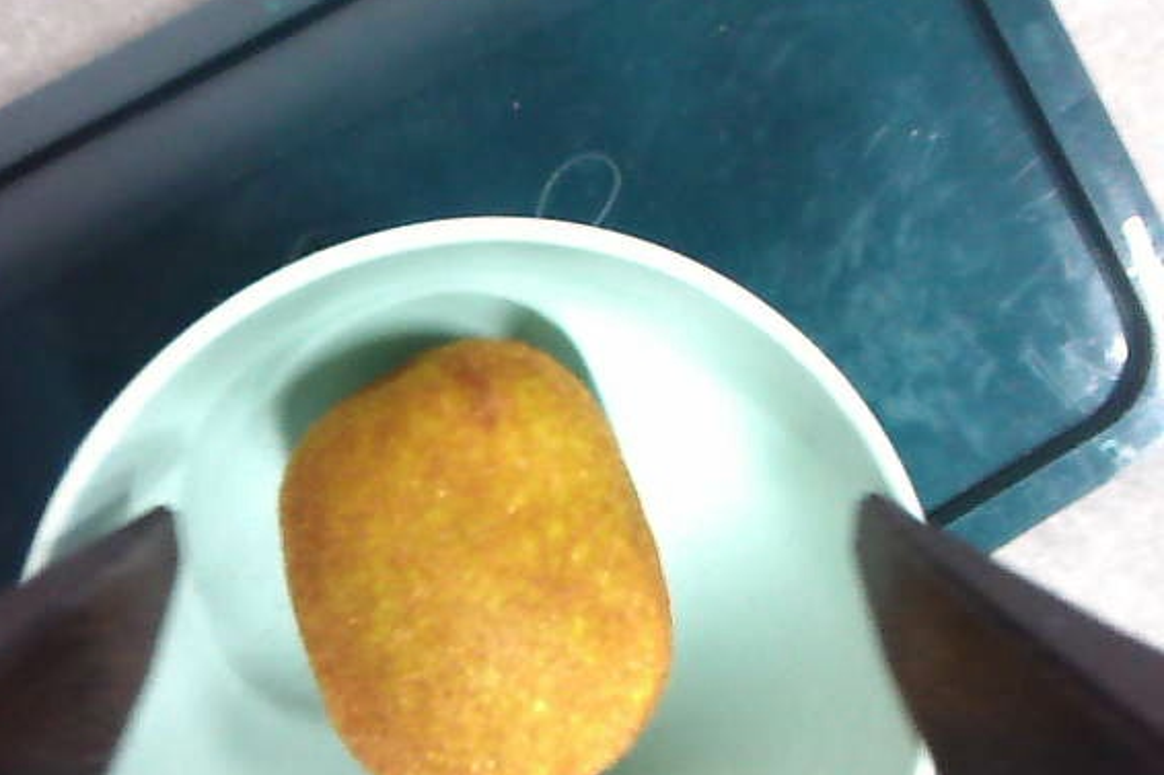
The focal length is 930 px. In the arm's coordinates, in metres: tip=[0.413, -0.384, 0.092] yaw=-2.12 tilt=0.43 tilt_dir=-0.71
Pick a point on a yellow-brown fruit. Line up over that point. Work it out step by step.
Yellow-brown fruit: at (476, 562)
Going straight down, the gripper lands at: (522, 511)
Offset right in the picture ≈ -0.007 m
Offset up in the picture ≈ -0.007 m
Picture right, in the arm's axes = (cos(yaw), sin(yaw)) = (cos(-2.12), sin(-2.12)) = (-0.522, -0.853)
Picture up, in the arm's axes = (-sin(yaw), cos(yaw)) = (0.853, -0.522)
Move = offset right * picture right + offset up * picture up = -0.007 * (-0.522, -0.853) + (-0.007) * (0.853, -0.522) = (-0.002, 0.010) m
Goal = tip + move = (0.413, -0.384) + (-0.002, 0.010) = (0.411, -0.374) m
Length of the move = sqrt((-0.002)^2 + 0.010^2) = 0.010 m
Lined up before moving (within 0.02 m)? 0.010 < 0.02, so yes
